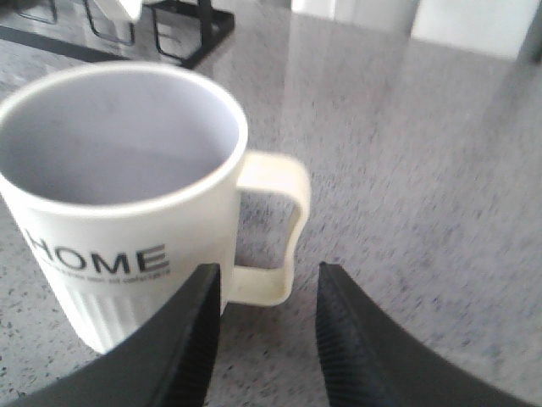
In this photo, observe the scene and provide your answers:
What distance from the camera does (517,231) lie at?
0.26 m

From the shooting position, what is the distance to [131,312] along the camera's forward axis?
148mm

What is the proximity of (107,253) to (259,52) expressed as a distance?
31.6 centimetres

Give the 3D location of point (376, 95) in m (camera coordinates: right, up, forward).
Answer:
(0.094, 0.085, 0.362)

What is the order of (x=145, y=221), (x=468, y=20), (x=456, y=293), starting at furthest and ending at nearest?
(x=468, y=20), (x=456, y=293), (x=145, y=221)

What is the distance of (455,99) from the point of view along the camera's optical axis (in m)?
0.37

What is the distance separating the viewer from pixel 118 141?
0.18 m

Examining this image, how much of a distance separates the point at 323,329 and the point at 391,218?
0.17m

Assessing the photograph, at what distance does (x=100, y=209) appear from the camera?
115mm

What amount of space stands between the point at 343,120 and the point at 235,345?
202 millimetres

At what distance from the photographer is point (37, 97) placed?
0.16 metres

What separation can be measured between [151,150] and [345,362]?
0.448 feet

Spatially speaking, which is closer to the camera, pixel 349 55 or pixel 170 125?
pixel 170 125

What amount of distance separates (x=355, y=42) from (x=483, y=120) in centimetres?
15.4

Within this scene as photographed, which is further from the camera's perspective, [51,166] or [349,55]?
[349,55]

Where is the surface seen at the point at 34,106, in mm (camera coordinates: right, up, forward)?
(-86, 32, 154)

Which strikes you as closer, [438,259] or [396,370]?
[396,370]

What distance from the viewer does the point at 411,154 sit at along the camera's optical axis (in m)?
0.31

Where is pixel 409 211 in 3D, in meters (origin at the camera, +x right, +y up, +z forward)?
(0.089, -0.011, 0.264)

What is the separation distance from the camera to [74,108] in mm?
166

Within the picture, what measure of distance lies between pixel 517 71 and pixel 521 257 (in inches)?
9.92

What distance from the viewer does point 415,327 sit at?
0.21 meters

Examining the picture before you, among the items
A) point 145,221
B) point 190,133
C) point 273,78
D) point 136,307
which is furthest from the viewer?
point 273,78
